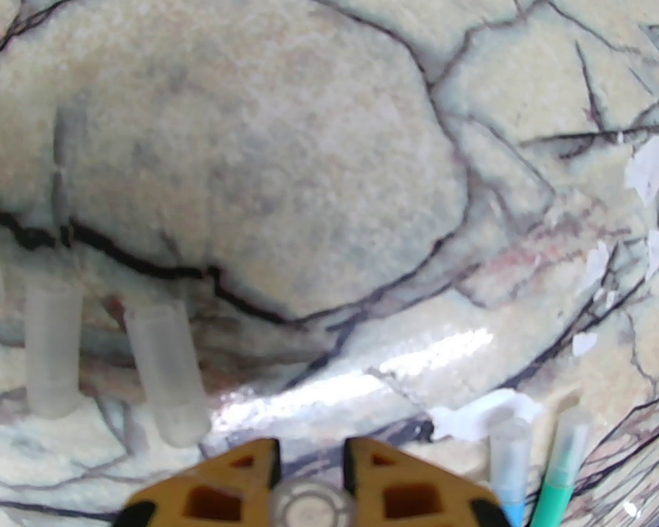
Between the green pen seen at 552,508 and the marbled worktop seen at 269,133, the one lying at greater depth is the green pen.
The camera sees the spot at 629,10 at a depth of 11.9cm.
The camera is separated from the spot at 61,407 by 9.9cm.
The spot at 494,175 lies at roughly 11.7cm from the camera.
